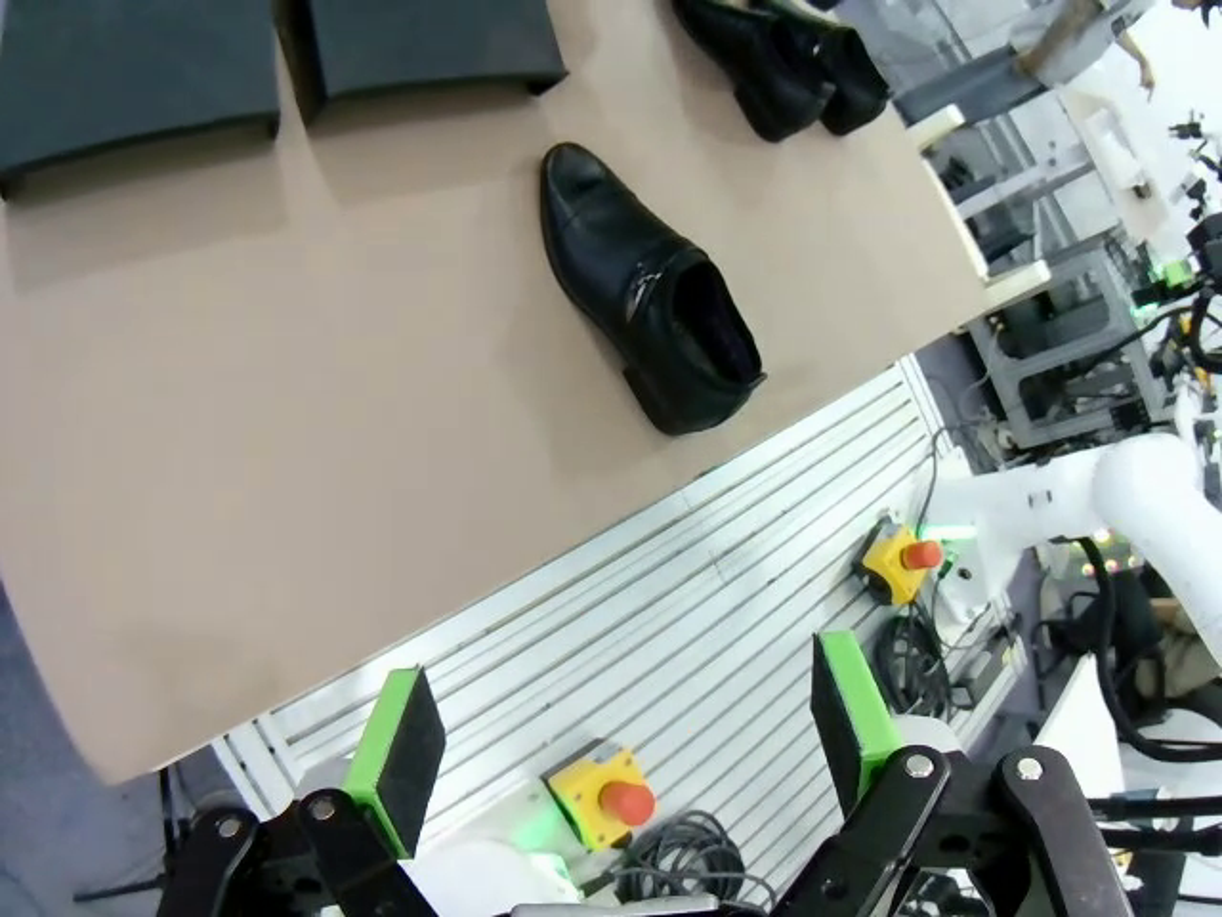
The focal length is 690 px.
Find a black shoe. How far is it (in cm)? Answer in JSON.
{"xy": [652, 291], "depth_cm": 50.5}
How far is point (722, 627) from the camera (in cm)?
74.4
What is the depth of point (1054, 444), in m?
2.55
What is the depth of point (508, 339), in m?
0.53
